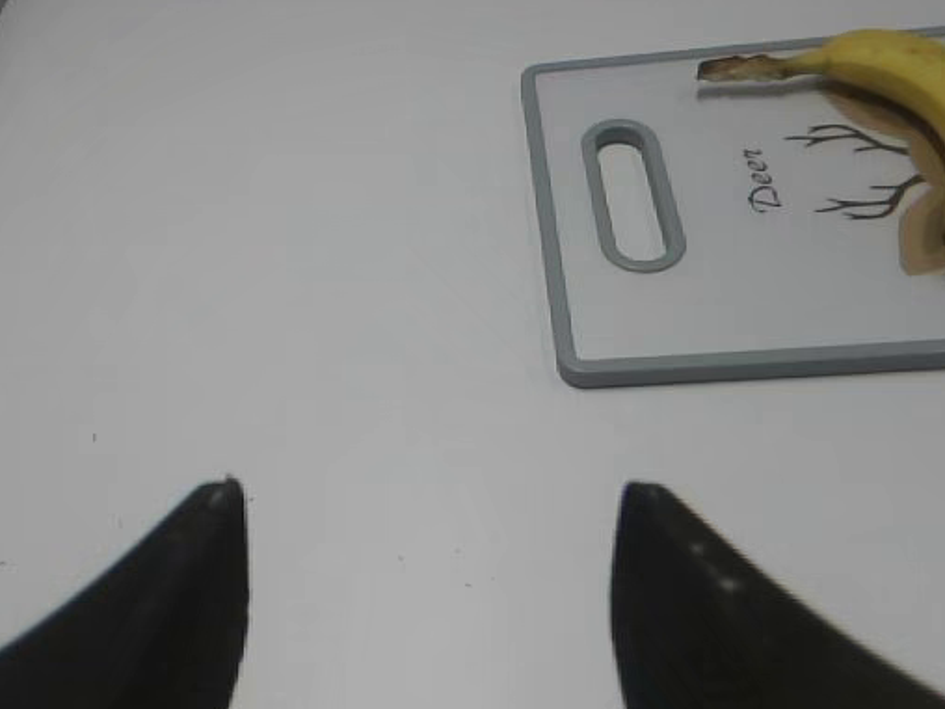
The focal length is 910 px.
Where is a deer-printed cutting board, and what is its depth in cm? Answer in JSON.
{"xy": [797, 259], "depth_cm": 42.7}
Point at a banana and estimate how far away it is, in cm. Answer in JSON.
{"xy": [936, 82], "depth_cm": 45.6}
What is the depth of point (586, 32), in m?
0.566
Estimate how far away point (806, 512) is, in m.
0.353
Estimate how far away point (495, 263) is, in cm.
45.3
